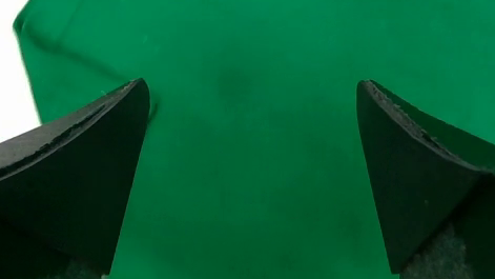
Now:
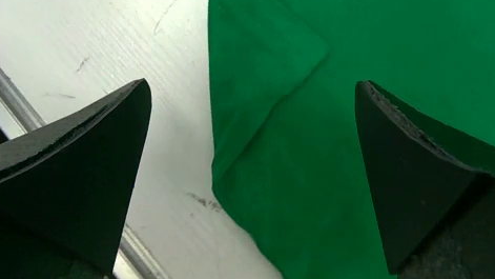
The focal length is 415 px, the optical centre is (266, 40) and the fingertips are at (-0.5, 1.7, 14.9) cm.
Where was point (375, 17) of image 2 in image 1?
[194, 57]
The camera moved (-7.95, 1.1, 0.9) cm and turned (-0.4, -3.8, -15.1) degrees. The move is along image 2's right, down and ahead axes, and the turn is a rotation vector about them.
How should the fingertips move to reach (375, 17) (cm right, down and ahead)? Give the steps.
Match in image 1: (194, 57)
Lens distortion: small
Without the rotation = (194, 57) rotated by (0.4, 3.8, 15.1) degrees = (220, 38)
Parallax in x = 220 - 375 = -155 px
Pixels from centre = 220 - 266 = -46 px
Depth = (focal length * move right - pixels from centre * move ahead) / parallax = (415 * (-7.95) - (-46) * 0.9) / (-155) = (-3299.25 - (-41.4)) / (-155) = -3257.85 / (-155) = 21.0 cm
Right of the camera = (x - centre x) * depth / focal length = (375 - 266) * 21.0 / 415 = 5.5 cm
Down from the camera = (y - centre y) * depth / focal length = (17 - 40) * 21.0 / 415 = -1.2 cm
Offset = (right, down, depth) - fingertips = (5.5, -1.2, 21.0) - (-0.5, 1.7, 14.9) = (6.0, -2.9, 6.1) cm
Would the fingertips close on that exact spot? no
